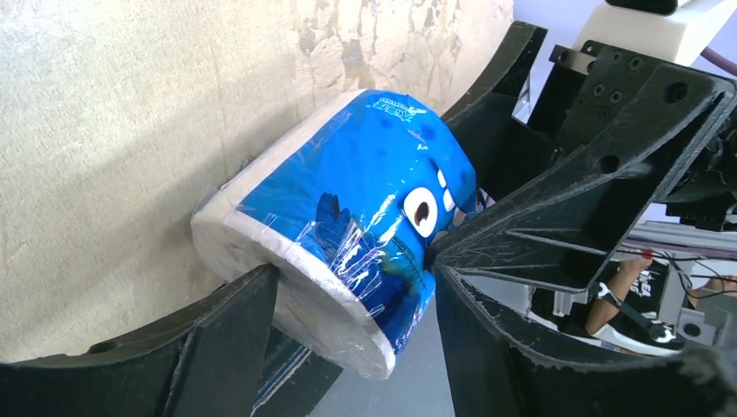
**Question:** So how far away from us is the point at <554, 308> in this picture? In cm, please.
**Answer:** 125.8 centimeters

**Question:** Need to know the nearer one: the point at <275, 100> or the point at <368, 364>.
**Answer:** The point at <368, 364>

**Question:** What's the range from the camera to the point at <344, 44>? In cm, please.
**Answer:** 25.8 centimeters

**Question:** Depth of the point at <697, 21> from the viewer? In cm, please.
**Answer:** 15.7 centimeters

**Question:** Tell me how far into the scene the point at <398, 287> sits, measured from the camera. In cm, please.
**Answer:** 14.6 centimeters

**Question:** In this picture, how far from the camera is the point at <52, 182>? In cm, please.
**Answer:** 13.6 centimeters

